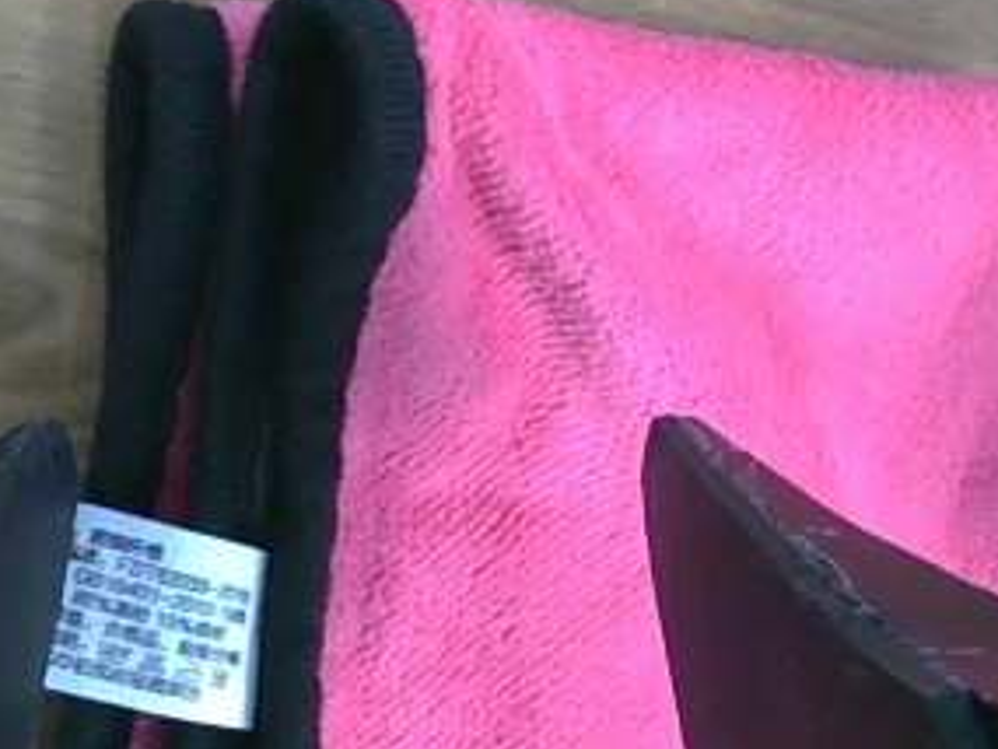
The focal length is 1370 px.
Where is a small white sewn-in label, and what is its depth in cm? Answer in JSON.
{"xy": [155, 621], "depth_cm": 15.2}
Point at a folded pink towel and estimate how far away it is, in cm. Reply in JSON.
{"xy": [709, 355], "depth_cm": 18.7}
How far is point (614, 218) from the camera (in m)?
0.178
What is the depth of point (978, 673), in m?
0.080
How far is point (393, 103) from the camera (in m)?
0.156
